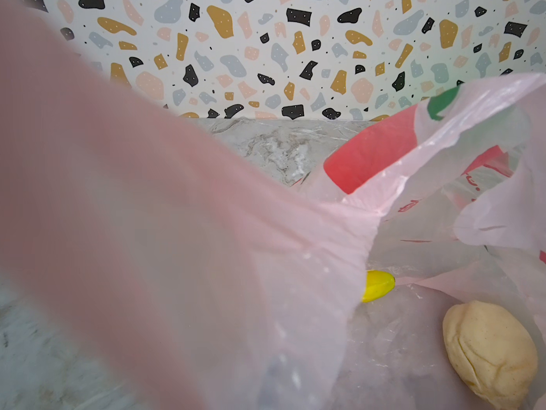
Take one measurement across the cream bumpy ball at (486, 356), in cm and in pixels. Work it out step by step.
Physical size: about 7.4 cm
Opposite edges: (461, 379), (521, 324)
Size in pixels = sqrt((521 - 461)^2 + (379 - 324)^2) = 81 px
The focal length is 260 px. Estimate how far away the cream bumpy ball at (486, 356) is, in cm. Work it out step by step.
Distance = focal length * physical size / size in pixels = 260 * 7.4 / 81 = 23.8 cm
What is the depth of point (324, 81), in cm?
62.6
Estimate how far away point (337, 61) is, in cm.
60.1
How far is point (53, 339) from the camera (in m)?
0.263
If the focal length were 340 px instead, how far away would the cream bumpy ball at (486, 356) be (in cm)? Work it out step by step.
Distance = focal length * physical size / size in pixels = 340 * 7.4 / 81 = 31.1 cm
